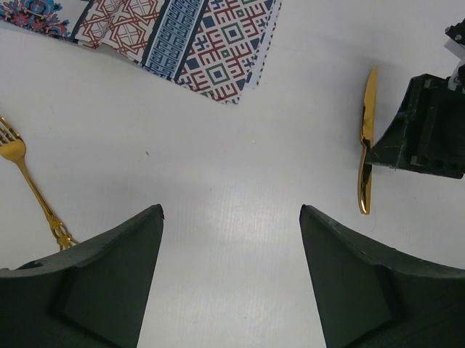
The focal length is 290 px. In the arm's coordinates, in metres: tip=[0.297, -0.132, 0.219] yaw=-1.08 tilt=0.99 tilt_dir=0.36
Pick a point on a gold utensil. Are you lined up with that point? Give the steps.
Gold utensil: pixel (367, 135)
Where the gripper would land, going straight down: (201, 207)
Offset right in the picture ≈ 0.231 m
Offset up in the picture ≈ 0.099 m
Picture right, in the arm's axes = (cos(yaw), sin(yaw)) = (cos(-1.08), sin(-1.08)) = (0.471, -0.882)
Picture up, in the arm's axes = (-sin(yaw), cos(yaw)) = (0.882, 0.471)
Move = offset right × picture right + offset up × picture up = 0.231 × (0.471, -0.882) + 0.099 × (0.882, 0.471) = (0.196, -0.157) m
New position = tip + move = (0.297, -0.132) + (0.196, -0.157) = (0.493, -0.289) m
Length of the move = √(0.196² + (-0.157)²) = 0.251 m
Lined up (within 0.02 m)? 0.251 ≥ 0.02, so no
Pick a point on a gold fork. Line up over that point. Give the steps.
Gold fork: pixel (11, 144)
Where the gripper would land, going straight down: (201, 207)
Offset right in the picture ≈ -0.214 m
Offset up in the picture ≈ 0.071 m
Picture right, in the arm's axes = (cos(yaw), sin(yaw)) = (cos(-1.08), sin(-1.08)) = (0.471, -0.882)
Picture up, in the arm's axes = (-sin(yaw), cos(yaw)) = (0.882, 0.471)
Move = offset right × picture right + offset up × picture up = -0.214 × (0.471, -0.882) + 0.071 × (0.882, 0.471) = (-0.038, 0.222) m
New position = tip + move = (0.297, -0.132) + (-0.038, 0.222) = (0.259, 0.090) m
Length of the move = √((-0.038)² + 0.222²) = 0.225 m
Lined up before moving (within 0.02 m)? 0.225 ≥ 0.02, so no
